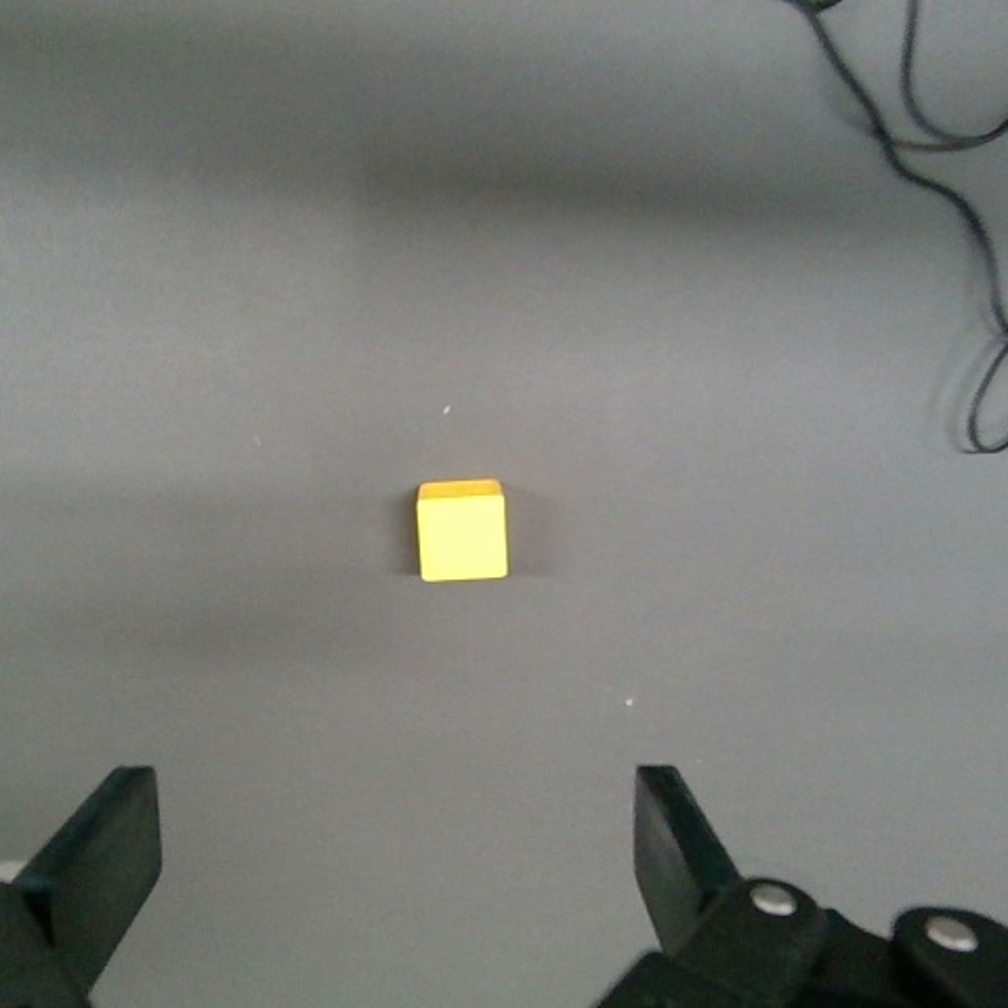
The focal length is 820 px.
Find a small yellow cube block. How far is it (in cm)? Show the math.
Location: (463, 519)
Opposite edges: (459, 482), (464, 579)
Size in the image = √((464 - 459)² + (579 - 482)²) = 97 px
Real size ≈ 5.9 cm
Distance from the camera = focal length · real size / size in the image = 820 · 5.9 / 97 = 49.9 cm
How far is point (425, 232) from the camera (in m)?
0.489
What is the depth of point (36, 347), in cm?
50.4
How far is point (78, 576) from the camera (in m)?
0.537
